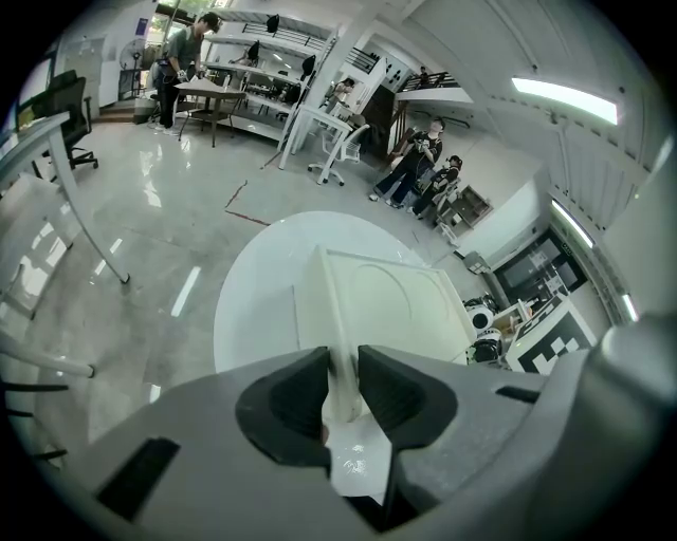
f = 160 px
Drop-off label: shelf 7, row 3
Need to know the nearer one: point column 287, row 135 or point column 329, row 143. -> point column 329, row 143
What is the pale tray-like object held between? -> The gripper's two black fingers.
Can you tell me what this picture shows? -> A gripper holds the edge of a pale, shallow tray-like object above a round white surface, in a bright workshop with people, desks and shelves in the background.
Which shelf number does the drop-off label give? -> The label gives shelf 7.
